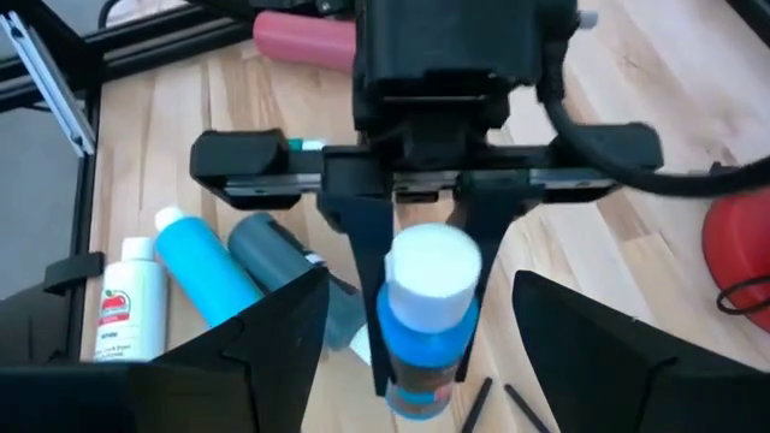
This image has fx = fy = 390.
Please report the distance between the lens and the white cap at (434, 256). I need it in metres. 0.111 m
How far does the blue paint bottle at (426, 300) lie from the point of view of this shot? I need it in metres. 0.104 m
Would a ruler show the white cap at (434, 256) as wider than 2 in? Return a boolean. false
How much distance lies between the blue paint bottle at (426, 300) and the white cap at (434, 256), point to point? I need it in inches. 0.5 in
